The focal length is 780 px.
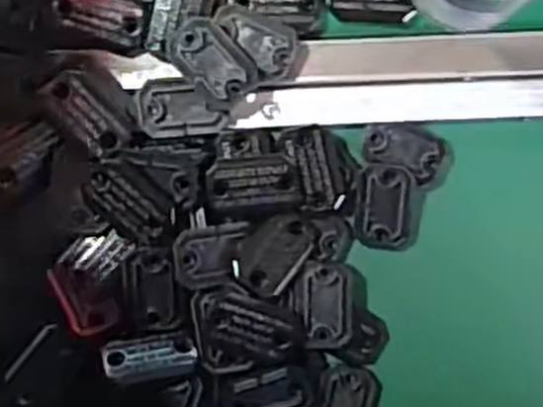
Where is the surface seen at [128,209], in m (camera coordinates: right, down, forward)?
(-0.063, 0.003, 0.363)

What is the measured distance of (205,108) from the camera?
0.375m

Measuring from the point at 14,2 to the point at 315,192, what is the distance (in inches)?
6.32

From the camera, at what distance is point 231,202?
368 millimetres

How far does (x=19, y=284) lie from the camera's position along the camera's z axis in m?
0.381

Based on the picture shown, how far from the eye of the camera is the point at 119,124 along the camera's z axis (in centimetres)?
37.1

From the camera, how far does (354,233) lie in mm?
378

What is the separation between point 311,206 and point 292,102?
51mm

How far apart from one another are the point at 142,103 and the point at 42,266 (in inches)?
3.45

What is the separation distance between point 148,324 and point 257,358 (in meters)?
0.053

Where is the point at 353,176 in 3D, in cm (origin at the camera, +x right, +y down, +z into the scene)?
(4.0, -1.3, 37.4)

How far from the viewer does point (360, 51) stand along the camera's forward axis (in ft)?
1.213

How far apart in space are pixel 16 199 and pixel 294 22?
0.151 metres

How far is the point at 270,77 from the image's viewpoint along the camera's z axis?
1.206ft

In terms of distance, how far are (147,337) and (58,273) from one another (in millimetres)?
50

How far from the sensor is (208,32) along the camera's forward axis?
0.363 metres

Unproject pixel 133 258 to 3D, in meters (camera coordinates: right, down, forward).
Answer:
(-0.062, 0.025, 0.370)

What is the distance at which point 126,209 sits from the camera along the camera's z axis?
0.363 meters
